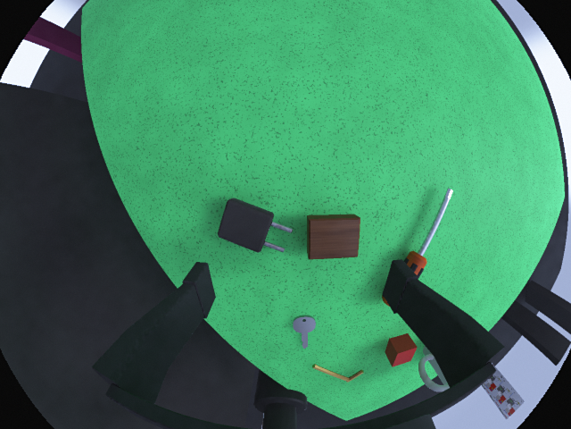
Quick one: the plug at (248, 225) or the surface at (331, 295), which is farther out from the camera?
surface at (331, 295)
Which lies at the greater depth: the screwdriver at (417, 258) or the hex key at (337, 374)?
hex key
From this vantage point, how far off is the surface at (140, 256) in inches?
19.2
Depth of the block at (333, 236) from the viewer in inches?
6.2
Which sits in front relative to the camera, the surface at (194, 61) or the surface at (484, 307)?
surface at (194, 61)
